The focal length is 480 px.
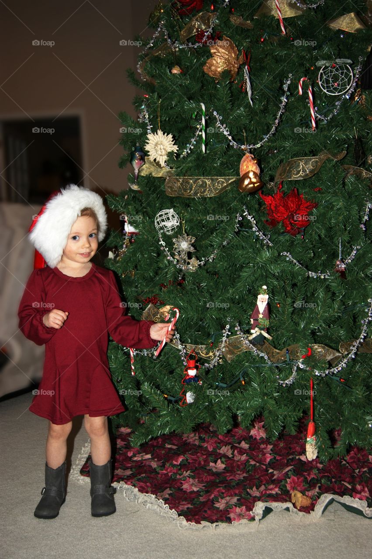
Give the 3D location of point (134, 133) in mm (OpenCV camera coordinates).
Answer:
(-197, -560, 1846)

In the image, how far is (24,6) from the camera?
3.77 meters

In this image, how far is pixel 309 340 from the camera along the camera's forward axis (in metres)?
1.58

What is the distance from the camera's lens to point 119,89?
12.9 feet

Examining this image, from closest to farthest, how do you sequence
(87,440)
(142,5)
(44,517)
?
(44,517) → (87,440) → (142,5)

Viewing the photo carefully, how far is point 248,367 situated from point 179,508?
0.51 metres

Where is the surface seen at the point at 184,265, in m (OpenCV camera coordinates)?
(-0.01, -0.05, 1.72)

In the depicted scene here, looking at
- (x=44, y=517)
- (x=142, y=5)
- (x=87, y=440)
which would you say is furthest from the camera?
(x=142, y=5)

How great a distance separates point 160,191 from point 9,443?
4.11 feet

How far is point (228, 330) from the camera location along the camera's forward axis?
1.74 meters

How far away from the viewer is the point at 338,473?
1.67 m

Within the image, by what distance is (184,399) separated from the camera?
181cm

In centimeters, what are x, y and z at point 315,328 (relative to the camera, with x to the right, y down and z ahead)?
(44, 17, 164)

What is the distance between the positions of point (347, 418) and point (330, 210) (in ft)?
2.33

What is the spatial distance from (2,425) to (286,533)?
55.8 inches

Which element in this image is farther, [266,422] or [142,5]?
[142,5]

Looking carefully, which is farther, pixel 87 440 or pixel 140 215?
pixel 87 440

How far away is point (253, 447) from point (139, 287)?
0.77 meters

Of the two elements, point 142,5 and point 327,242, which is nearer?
point 327,242

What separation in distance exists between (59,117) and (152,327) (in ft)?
10.2

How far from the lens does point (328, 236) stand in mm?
1716

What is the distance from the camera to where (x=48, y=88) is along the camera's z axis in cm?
396

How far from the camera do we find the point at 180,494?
1.63m
